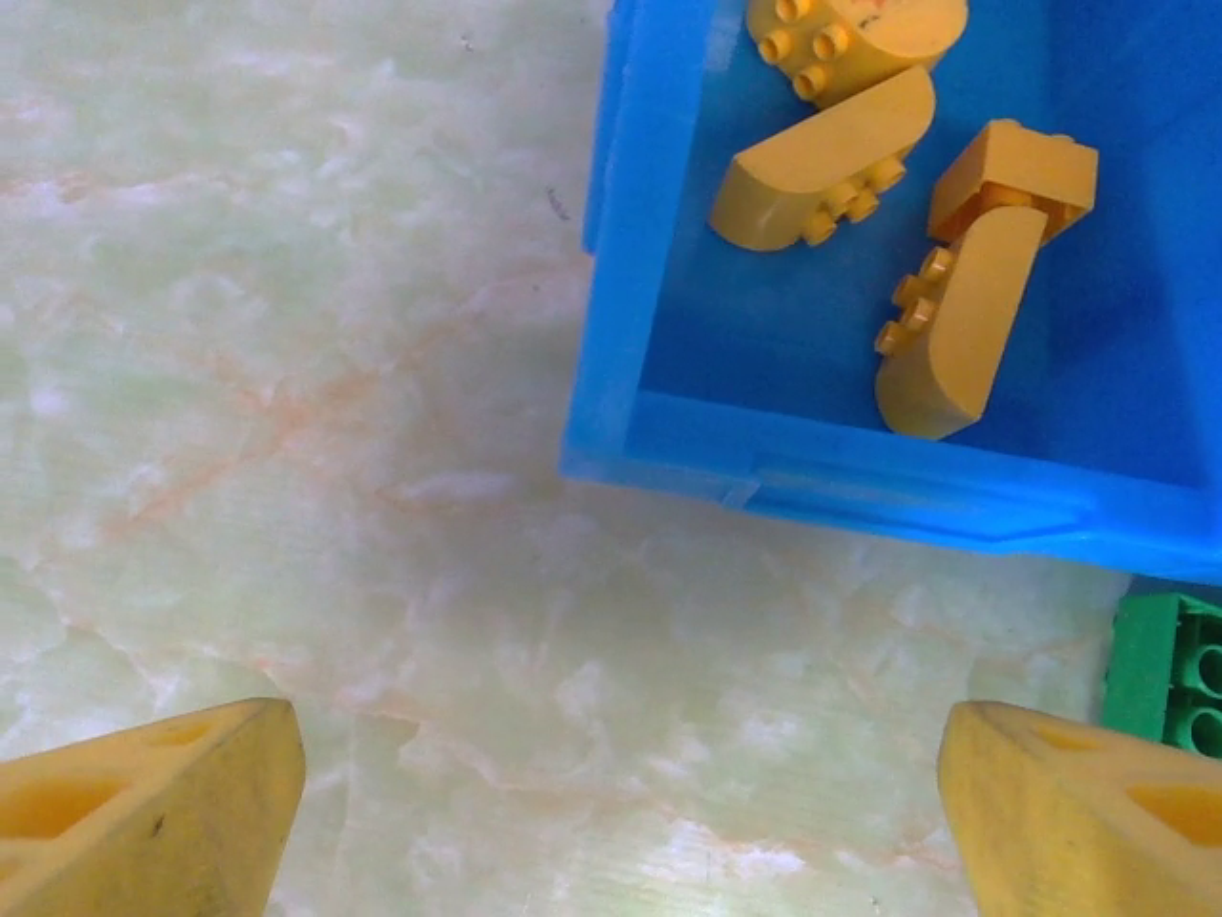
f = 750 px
**Question:** Which of the studs-up green brick @ (1165, 673) or the orange-yellow blocky plastic brick @ (825, 170) would come nearer the other if slid leftward in the camera's view?
**Answer:** the studs-up green brick

**Question:** If the arm is centered on the orange-yellow blocky plastic brick @ (825, 170) and needs to be centered on the studs-up green brick @ (1165, 673), does it move left or right in the camera view?
**Answer:** right

**Question:** If you rotated this photo by 180 degrees, would the studs-up green brick @ (1165, 673) be the higher of the two, compared with the orange-yellow blocky plastic brick @ (825, 170)?
**Answer:** yes

